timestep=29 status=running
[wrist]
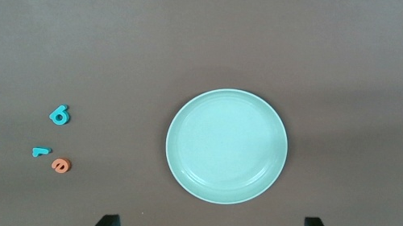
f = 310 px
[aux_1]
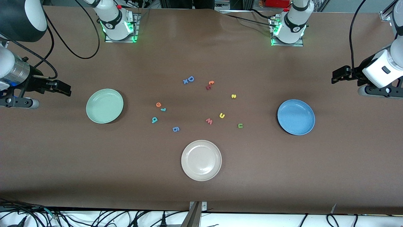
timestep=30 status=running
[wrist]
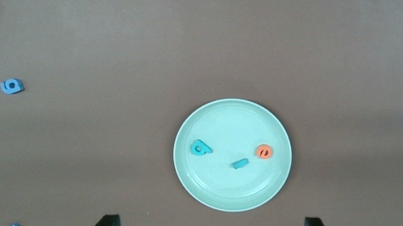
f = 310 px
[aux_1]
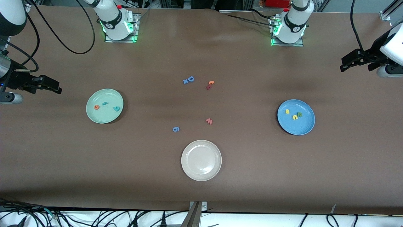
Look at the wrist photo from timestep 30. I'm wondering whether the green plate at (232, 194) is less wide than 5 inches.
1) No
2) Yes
1) No
